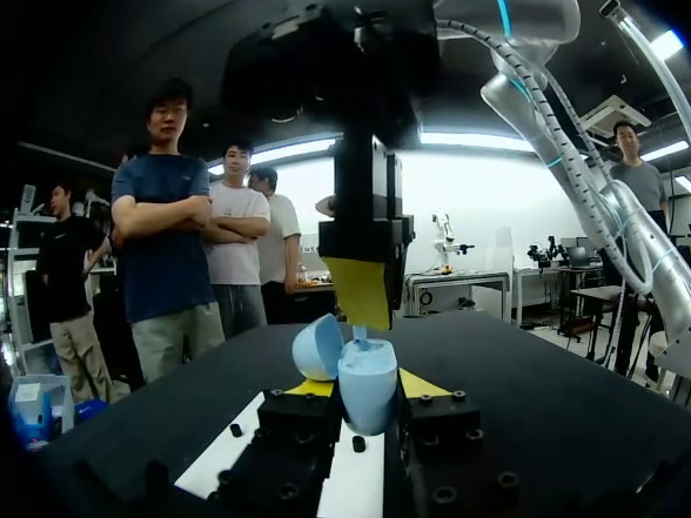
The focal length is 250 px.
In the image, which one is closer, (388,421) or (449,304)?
(388,421)

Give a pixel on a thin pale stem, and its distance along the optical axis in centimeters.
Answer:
(357, 330), 11.2 centimeters

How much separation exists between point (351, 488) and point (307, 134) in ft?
11.725

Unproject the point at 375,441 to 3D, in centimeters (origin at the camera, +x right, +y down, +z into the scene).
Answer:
(2.2, 15.7, 17.1)

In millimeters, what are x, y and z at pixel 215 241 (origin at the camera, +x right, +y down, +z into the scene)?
(-678, -101, 1166)

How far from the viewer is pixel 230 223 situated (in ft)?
3.872

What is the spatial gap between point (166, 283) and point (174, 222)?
0.201m

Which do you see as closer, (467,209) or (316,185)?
(467,209)

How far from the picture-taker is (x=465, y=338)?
0.427m

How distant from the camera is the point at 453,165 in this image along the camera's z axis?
115.95 inches

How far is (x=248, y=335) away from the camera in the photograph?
0.622m

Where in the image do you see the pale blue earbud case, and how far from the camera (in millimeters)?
(366, 396), 89 millimeters

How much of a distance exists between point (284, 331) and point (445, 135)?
3.110 meters

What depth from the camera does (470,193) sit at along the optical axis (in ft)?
9.468

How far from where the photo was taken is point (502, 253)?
2615 mm

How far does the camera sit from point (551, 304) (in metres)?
2.666

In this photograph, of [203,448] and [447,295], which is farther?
[447,295]

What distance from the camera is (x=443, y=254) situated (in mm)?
2659

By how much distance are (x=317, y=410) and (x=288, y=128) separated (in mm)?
3660
